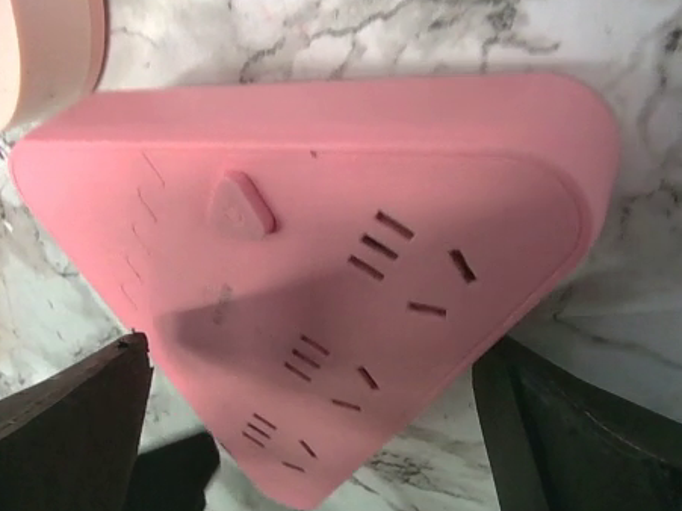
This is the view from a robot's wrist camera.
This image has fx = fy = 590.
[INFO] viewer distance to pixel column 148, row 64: 6.9 inches
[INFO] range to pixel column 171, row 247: 5.3 inches
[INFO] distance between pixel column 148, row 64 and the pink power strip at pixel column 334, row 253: 4.0 inches
